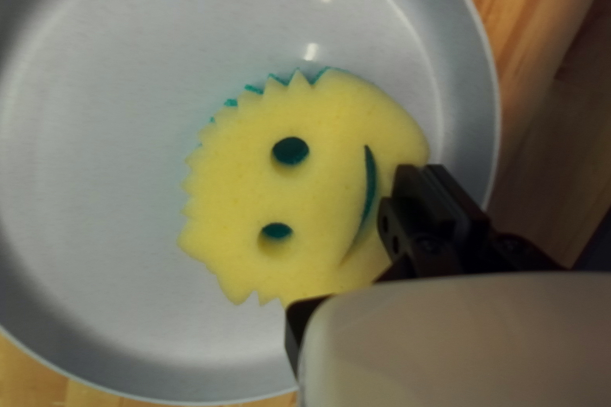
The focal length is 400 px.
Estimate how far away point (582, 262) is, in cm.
25.7
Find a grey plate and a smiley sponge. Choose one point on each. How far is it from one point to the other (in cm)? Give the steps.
Grey plate: at (73, 89), depth ≈ 17.1 cm
Smiley sponge: at (307, 143), depth ≈ 15.7 cm
Offset in the image plane ≈ 10.1 cm
Depth offset = 17.1 − 15.7 = 1.4 cm
Straight-line distance = √(offset in the image plane² + depth offset²) = √(10.1² + 1.4²) = 10.2 cm
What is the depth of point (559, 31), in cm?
19.5
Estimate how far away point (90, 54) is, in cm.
16.6
